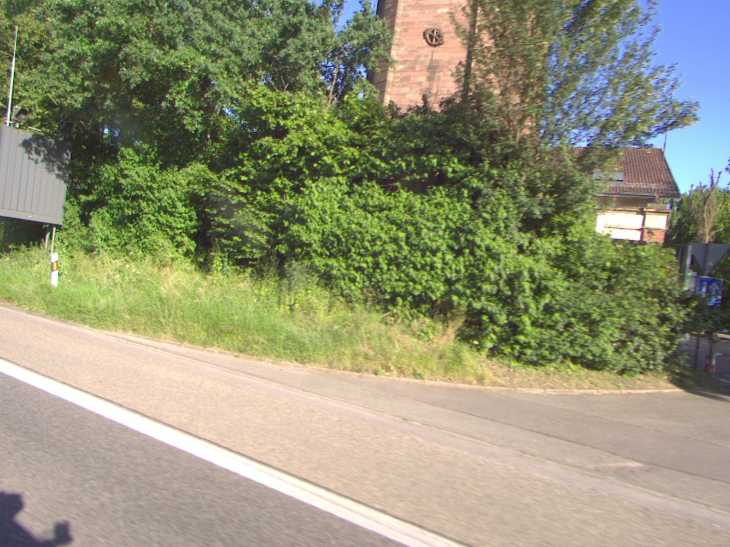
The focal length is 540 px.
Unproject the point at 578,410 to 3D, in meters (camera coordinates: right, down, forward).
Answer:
(3.23, 1.99, 8.14)

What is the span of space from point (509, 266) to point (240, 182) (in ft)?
26.0

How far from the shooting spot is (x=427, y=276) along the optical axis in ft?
33.3

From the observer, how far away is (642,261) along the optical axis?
9922mm

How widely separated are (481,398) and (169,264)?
1074cm

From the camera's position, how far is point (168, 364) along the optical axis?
8.41 metres

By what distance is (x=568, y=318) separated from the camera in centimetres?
943

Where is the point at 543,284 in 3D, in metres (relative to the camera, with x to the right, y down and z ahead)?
(3.13, 0.20, 9.49)

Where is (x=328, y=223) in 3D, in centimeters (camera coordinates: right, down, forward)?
(-80, -105, 1177)

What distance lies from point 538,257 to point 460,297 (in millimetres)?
1722

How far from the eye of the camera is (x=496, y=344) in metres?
9.59

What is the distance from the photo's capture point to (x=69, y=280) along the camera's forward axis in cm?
1501

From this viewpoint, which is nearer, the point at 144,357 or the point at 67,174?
the point at 144,357

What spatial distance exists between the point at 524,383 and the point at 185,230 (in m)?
11.0

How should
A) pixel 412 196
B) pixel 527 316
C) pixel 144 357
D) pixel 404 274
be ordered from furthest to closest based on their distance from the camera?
pixel 412 196 → pixel 404 274 → pixel 527 316 → pixel 144 357

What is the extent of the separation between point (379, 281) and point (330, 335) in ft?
5.55

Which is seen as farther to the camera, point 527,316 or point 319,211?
point 319,211

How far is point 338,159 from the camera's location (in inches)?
483

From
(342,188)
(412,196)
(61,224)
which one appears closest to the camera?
(412,196)

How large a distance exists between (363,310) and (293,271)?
355 centimetres

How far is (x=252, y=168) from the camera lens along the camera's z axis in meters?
13.8

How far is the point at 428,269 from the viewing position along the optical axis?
33.6 feet

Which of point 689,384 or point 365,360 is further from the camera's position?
point 689,384
